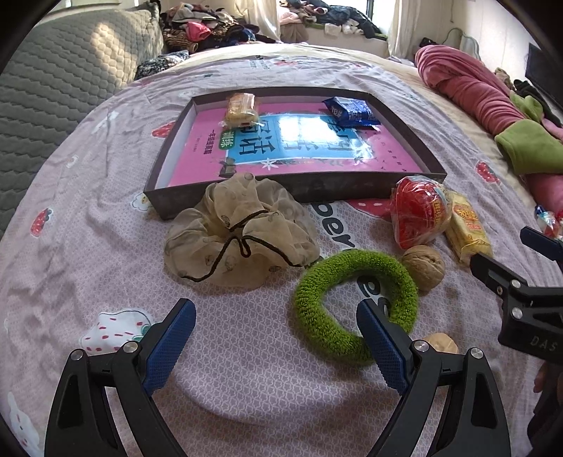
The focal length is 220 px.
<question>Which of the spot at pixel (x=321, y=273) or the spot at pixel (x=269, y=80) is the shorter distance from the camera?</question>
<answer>Looking at the spot at pixel (x=321, y=273) and the spot at pixel (x=269, y=80), what sits nearer the lens is the spot at pixel (x=321, y=273).</answer>
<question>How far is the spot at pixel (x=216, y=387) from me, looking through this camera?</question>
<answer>The distance between the lens and the spot at pixel (x=216, y=387) is 0.101 m.</answer>
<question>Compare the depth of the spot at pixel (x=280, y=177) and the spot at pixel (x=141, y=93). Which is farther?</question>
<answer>Of the spot at pixel (x=280, y=177) and the spot at pixel (x=141, y=93), the more distant from the viewpoint is the spot at pixel (x=141, y=93).</answer>
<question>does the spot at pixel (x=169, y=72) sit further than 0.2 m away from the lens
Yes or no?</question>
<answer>yes</answer>
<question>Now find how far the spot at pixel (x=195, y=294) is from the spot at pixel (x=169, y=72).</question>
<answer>The direct distance between the spot at pixel (x=169, y=72) and the spot at pixel (x=195, y=294) works out to 0.785 m.</answer>
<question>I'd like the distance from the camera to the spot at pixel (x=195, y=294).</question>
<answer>In this image, the depth of the spot at pixel (x=195, y=294) is roughly 0.138 m.</answer>
